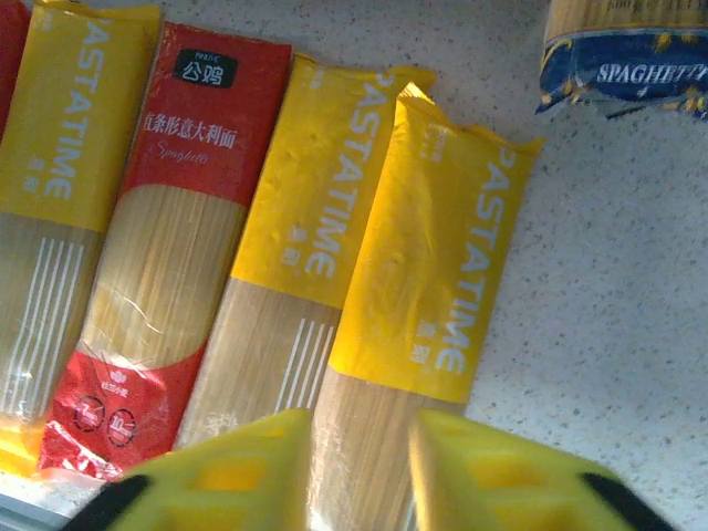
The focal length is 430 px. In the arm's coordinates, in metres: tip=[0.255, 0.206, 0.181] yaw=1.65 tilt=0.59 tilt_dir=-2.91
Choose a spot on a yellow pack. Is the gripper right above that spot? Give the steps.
Yellow pack: at (427, 266)
Going straight down, the gripper lands at: (387, 366)
Error right in the image ≈ 0.022 m
Error up in the image ≈ 0.053 m
Image right, in the arm's axes = (cos(yaw), sin(yaw)) = (cos(1.65), sin(1.65)) = (-0.079, 0.997)
Image up, in the arm's axes = (-sin(yaw), cos(yaw)) = (-0.997, -0.079)
Move = error right * image right + error up * image up = 0.022 * (-0.079, 0.997) + 0.053 * (-0.997, -0.079) = (-0.055, 0.018) m
New position = tip + move = (0.255, 0.206) + (-0.055, 0.018) = (0.200, 0.224) m
Distance to move = sqrt((-0.055)^2 + 0.018^2) = 0.058 m
Lined up (within 0.02 m)? 0.058 >= 0.02, so no
